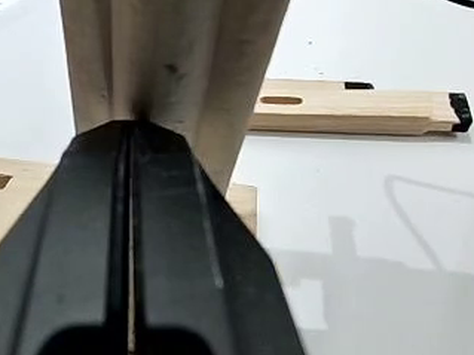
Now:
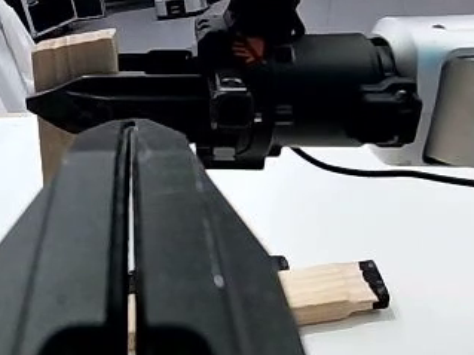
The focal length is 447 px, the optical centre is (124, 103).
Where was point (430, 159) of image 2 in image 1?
out of view
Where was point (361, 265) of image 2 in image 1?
[451, 95]
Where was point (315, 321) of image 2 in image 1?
[388, 132]
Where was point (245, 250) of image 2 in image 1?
on the gripper
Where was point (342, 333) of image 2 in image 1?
[412, 146]
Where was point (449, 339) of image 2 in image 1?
out of view
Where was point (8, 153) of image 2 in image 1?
out of view
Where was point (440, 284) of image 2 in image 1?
out of view
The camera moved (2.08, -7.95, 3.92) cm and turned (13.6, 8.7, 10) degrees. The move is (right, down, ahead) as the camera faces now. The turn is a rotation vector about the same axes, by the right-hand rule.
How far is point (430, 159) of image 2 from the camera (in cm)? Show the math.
Same point in image 1: out of view, so can't triangulate
Depth ≈ 19.6 cm
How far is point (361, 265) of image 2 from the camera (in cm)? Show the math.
Same point in image 1: (451, 95)
Lens distortion: small
With the camera's turn undone = (451, 95) rotated by (-13.6, -8.7, -10) degrees = (362, 151)
Shift in y = 151 − 265 = -114 px
Pixels from centre = 151 − 103 = 48 px
Depth = (focal length × move down − pixels from centre × move ahead) / shift = (447 × (-7.95) − 48 × 3.92) / (-114) = (-3553.65 − 188.16) / (-114) = -3741.81 / (-114) = 32.8 cm
